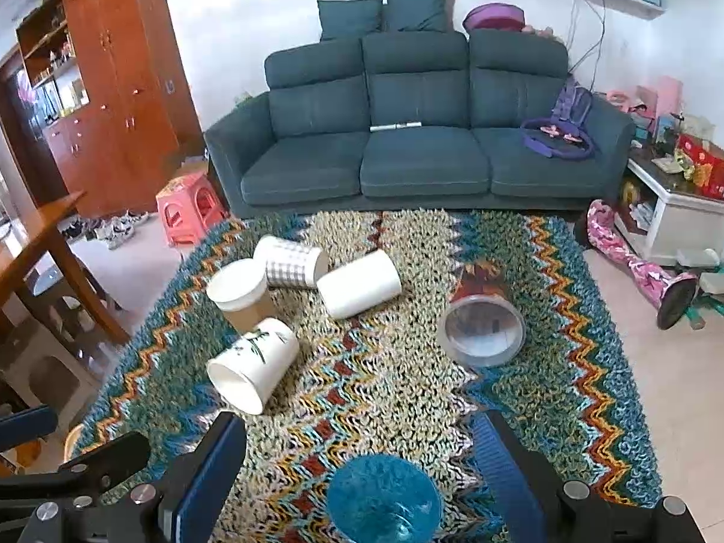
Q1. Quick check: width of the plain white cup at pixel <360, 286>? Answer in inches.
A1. Approximately 2.4 inches.

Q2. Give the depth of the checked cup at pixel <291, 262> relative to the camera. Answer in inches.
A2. I'd estimate 18.4 inches.

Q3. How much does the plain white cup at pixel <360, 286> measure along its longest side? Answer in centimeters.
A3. Best guess, 9.4 centimeters.

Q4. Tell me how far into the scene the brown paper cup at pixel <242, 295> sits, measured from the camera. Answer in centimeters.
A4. Looks like 38.9 centimeters.

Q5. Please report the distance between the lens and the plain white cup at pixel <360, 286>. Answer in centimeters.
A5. The plain white cup at pixel <360, 286> sits about 42.8 centimeters away.

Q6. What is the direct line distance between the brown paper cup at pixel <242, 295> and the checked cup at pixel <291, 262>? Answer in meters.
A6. Roughly 0.100 meters.

